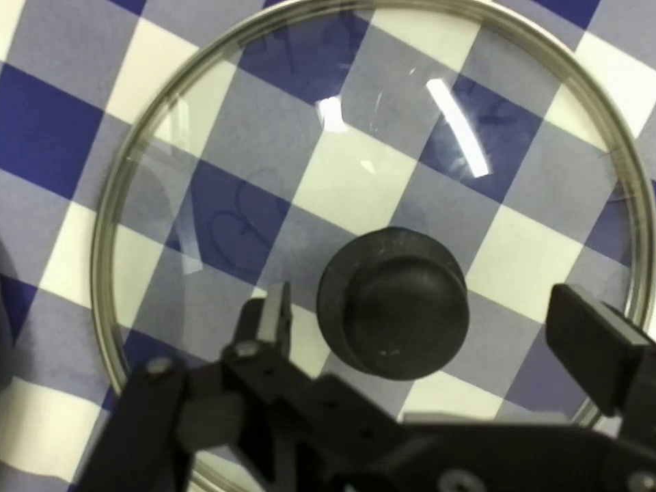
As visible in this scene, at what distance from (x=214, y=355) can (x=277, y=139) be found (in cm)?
10.5

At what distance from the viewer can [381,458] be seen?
0.263 ft

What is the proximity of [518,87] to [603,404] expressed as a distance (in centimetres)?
14.6

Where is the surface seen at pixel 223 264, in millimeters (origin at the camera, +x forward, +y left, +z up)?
(229, 48, -8)

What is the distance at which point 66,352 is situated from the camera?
230mm

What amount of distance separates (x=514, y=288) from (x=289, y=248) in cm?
10.9

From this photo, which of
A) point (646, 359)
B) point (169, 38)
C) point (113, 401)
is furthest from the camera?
point (113, 401)

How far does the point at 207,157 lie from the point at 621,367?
0.567 ft

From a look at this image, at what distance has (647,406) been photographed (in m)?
0.093

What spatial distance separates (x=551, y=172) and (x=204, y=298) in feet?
0.560

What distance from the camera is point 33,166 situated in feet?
0.709

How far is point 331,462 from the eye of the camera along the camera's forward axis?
8.3 cm

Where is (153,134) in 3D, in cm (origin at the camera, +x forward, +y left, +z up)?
(21.7, 7.6, 4.9)

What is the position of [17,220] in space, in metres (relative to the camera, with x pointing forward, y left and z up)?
(0.220, 0.137, 0.011)

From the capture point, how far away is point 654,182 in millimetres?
238

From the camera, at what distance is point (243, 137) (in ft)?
0.723

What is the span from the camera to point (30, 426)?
23.5 centimetres

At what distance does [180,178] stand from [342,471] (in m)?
0.169

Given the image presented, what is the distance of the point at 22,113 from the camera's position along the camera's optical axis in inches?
8.36

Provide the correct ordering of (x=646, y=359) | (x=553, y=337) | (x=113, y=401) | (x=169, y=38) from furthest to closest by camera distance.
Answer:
(x=113, y=401) > (x=169, y=38) > (x=553, y=337) > (x=646, y=359)

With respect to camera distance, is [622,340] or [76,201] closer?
[622,340]

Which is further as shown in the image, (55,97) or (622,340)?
(55,97)

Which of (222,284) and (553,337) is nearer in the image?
(553,337)
